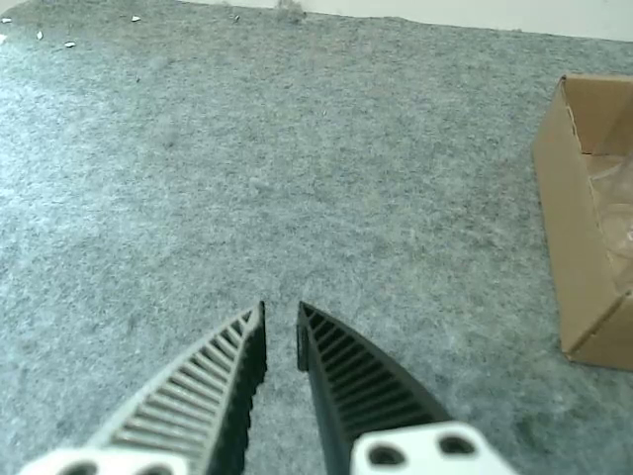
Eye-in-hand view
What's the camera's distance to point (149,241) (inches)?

9.2 inches

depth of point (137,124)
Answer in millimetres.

292 millimetres

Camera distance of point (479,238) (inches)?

9.1 inches

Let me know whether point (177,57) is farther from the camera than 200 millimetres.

yes

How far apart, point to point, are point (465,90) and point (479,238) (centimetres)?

12.7 centimetres

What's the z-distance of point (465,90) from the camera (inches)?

12.1 inches

